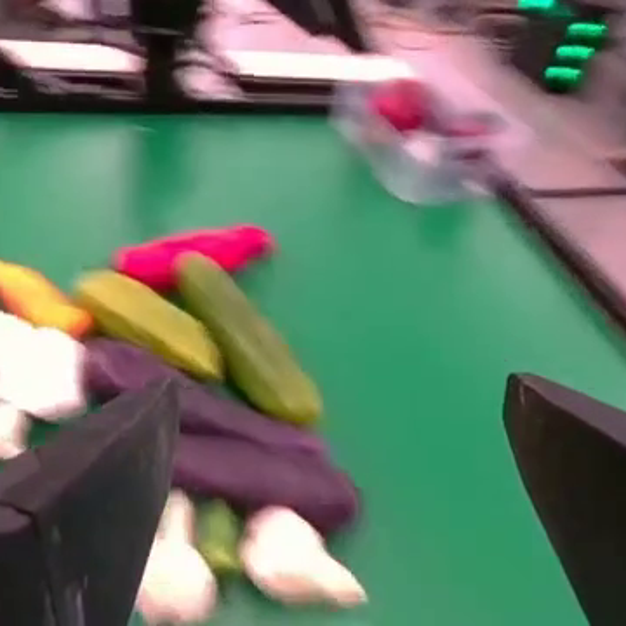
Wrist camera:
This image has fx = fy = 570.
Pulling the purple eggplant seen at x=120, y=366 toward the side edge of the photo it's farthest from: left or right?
Right.
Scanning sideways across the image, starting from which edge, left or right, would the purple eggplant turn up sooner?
Left.
